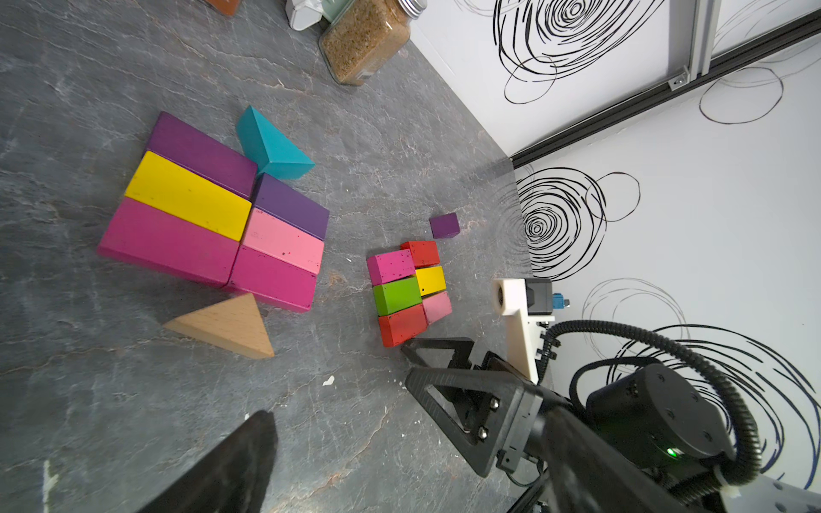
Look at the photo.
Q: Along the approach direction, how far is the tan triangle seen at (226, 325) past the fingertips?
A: Approx. 6.8cm.
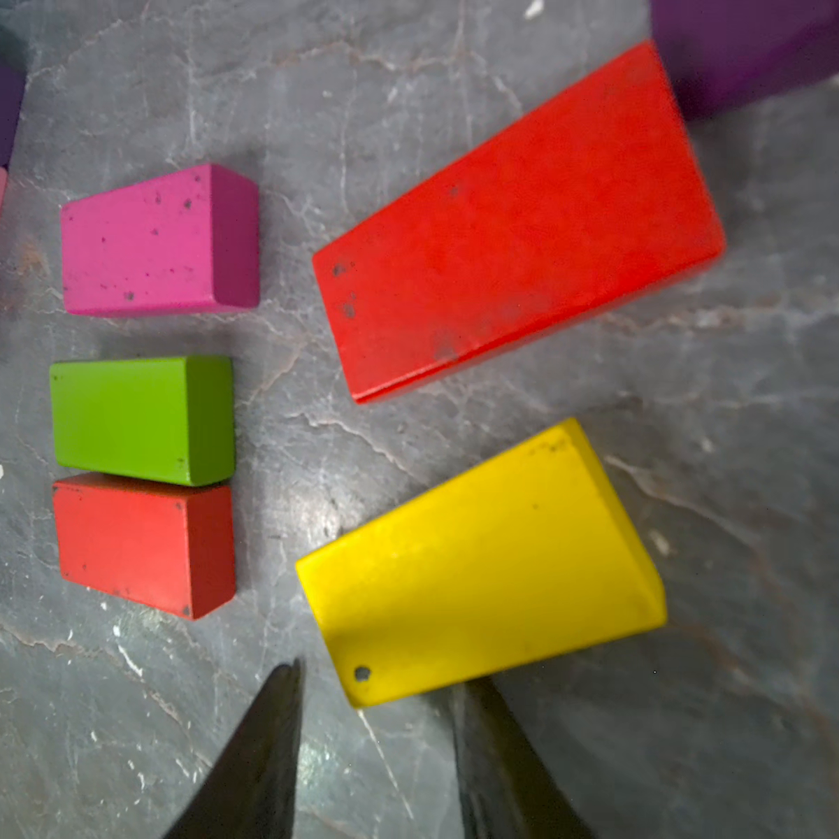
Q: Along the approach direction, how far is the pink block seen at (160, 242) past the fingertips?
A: Approx. 5.3cm.
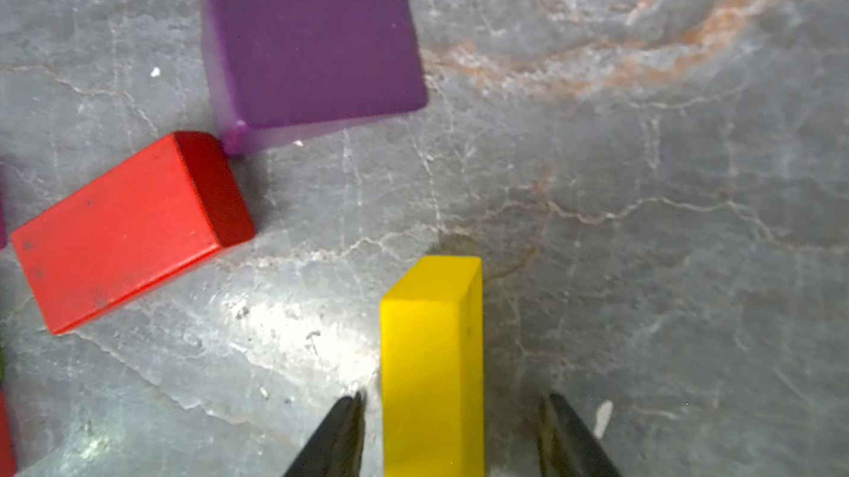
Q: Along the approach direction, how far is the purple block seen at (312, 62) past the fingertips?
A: Approx. 2.2cm.
